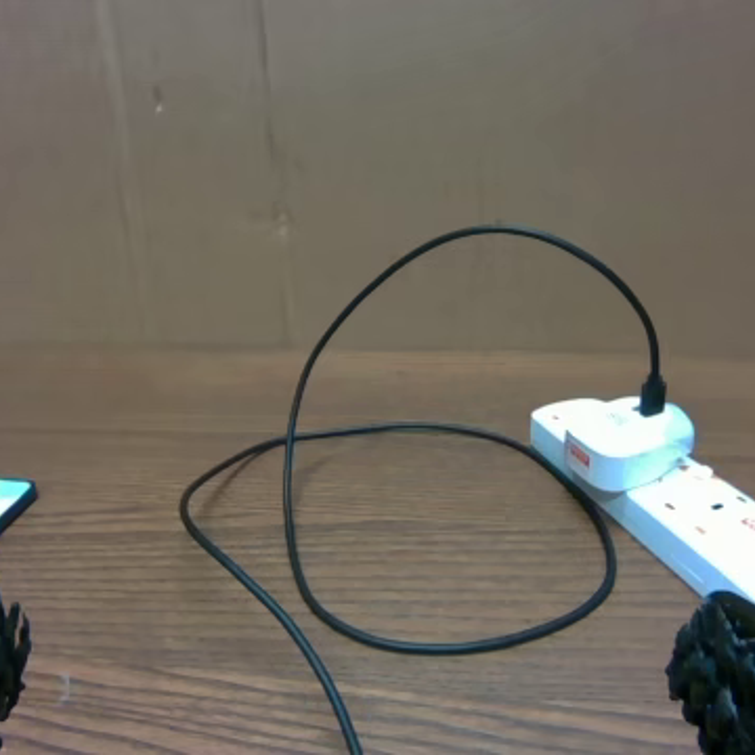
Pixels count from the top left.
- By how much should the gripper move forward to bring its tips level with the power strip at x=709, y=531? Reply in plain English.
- Along where the gripper points, the separation between its tips and the power strip at x=709, y=531 is 21.5 centimeters.
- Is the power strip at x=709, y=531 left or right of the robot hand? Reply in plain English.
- To reach the power strip at x=709, y=531, the hand has to go right.
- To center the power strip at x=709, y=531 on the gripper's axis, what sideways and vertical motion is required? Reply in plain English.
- Aligning the claw with the power strip at x=709, y=531 in the gripper's own frame takes 17.7 centimeters right and 14.8 centimeters down.
